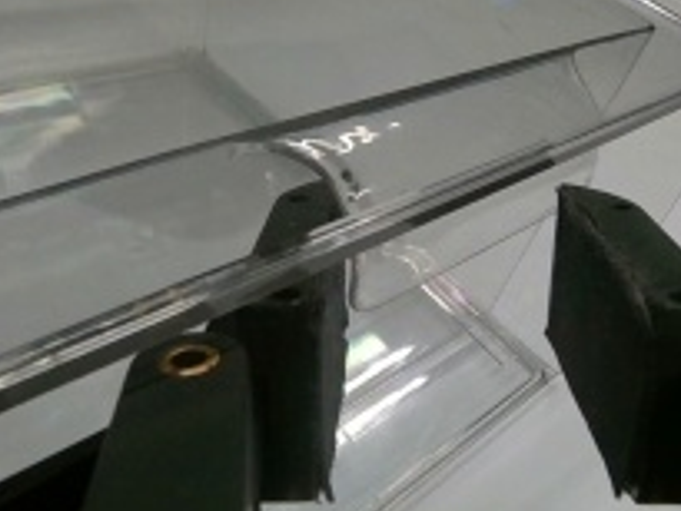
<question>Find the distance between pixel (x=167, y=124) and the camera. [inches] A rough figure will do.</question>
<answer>10 in</answer>
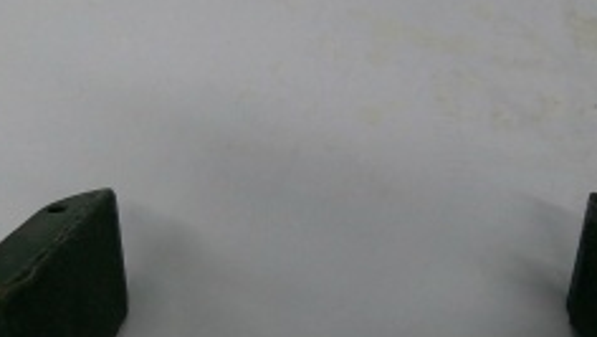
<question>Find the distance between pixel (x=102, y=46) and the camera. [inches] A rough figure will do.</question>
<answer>5 in</answer>
